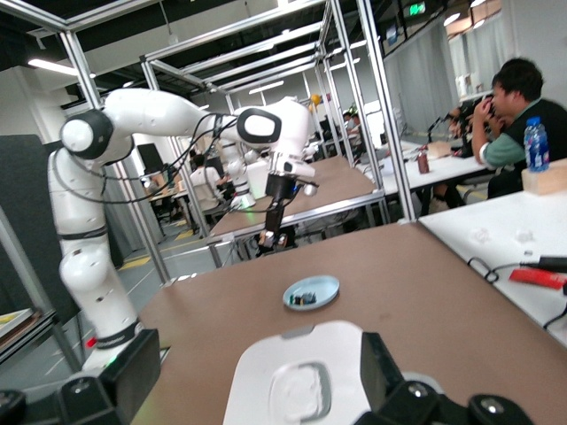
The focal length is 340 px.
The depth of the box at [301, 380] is 53.5 cm.
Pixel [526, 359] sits 63.3 cm from the camera.
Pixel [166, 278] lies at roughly 161.9 cm from the camera.
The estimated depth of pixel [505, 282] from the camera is 87.9 cm.
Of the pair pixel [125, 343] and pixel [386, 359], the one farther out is pixel [125, 343].
